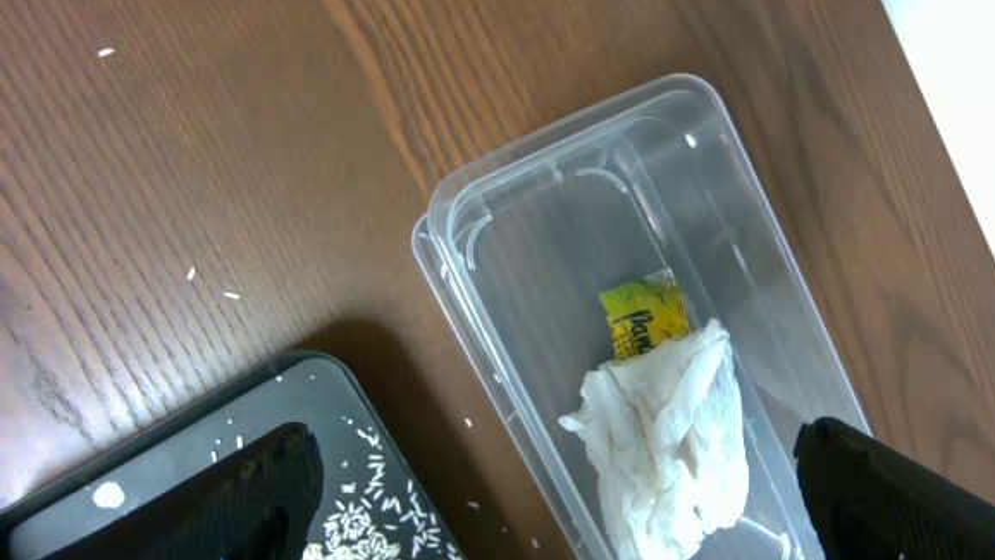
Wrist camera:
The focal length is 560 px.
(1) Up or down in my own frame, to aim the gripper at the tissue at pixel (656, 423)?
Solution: down
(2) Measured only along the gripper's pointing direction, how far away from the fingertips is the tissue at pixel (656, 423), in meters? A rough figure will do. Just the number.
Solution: 0.16
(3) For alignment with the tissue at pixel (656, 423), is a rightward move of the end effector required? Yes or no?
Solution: yes
